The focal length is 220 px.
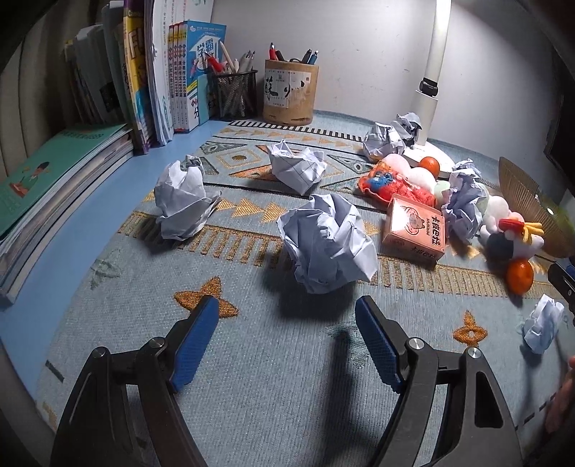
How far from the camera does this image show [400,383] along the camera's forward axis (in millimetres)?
56

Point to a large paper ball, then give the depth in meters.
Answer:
[329,244], 0.110 meters

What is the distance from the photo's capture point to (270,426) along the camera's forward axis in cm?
8.4

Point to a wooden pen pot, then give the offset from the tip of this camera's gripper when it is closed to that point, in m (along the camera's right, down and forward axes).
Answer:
(289, 92), offset (0.009, -0.284, 0.183)

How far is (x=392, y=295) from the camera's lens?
14.3cm

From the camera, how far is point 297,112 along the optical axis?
1.125 feet

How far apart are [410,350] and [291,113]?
383 mm

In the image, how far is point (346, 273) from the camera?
0.119 metres

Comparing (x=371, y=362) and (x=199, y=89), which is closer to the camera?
(x=371, y=362)

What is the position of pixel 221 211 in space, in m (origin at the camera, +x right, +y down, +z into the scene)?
(-0.057, -0.025, 0.194)

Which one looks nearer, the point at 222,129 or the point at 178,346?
the point at 178,346

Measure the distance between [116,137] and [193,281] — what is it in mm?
266

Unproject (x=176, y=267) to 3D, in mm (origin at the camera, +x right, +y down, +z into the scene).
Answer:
(-81, 21, 149)

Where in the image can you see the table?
(54,259)

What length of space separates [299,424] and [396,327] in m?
0.072

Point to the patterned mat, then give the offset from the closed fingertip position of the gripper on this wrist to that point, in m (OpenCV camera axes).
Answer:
(252, 377), offset (-0.018, 0.041, -0.027)

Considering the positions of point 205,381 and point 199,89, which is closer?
point 205,381

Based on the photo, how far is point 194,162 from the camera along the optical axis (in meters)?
0.166

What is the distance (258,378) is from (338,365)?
0.047m

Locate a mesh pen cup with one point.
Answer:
(234, 95)

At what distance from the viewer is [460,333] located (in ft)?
0.389

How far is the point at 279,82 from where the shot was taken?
30.3 cm
